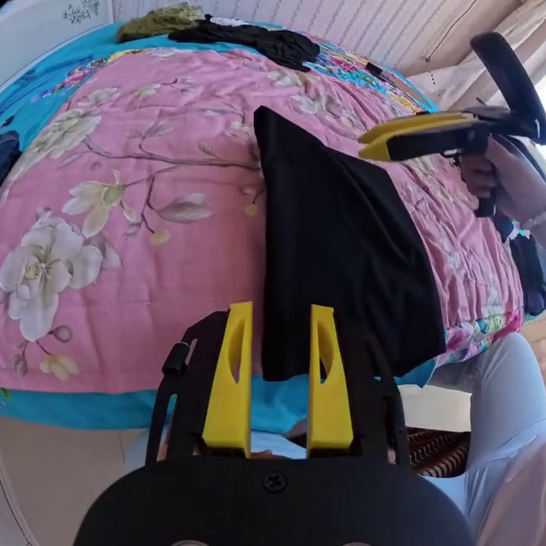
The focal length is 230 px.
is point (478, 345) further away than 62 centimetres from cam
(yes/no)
No.

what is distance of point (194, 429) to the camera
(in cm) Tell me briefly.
Seen from the camera, point (194, 429) lies at a depth of 5.7 centimetres.

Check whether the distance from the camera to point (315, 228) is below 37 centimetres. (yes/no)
Yes.

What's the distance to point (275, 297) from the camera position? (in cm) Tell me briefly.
Looking through the camera, point (275, 297) is about 19.1 centimetres away.

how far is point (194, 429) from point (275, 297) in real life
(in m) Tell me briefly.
Point (275, 297) and point (194, 429) sit about 0.140 metres from each other.

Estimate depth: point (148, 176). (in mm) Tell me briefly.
Point (148, 176) sits 208 millimetres from the camera.

